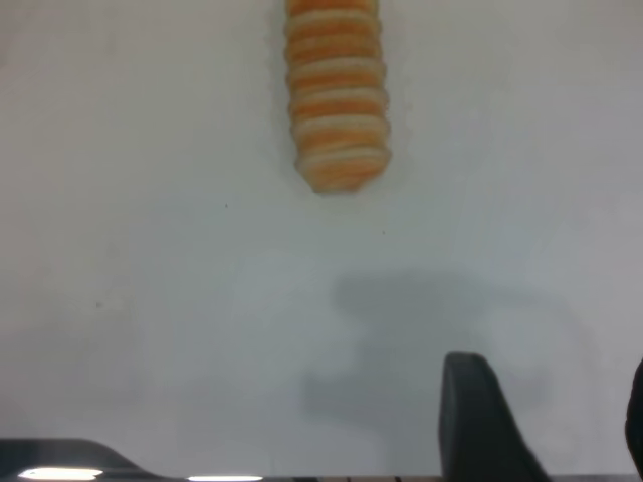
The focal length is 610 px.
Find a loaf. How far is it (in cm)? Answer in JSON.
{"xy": [338, 95], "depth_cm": 37.5}
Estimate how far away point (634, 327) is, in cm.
41.1
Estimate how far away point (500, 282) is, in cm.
41.0
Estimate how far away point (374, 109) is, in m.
0.376
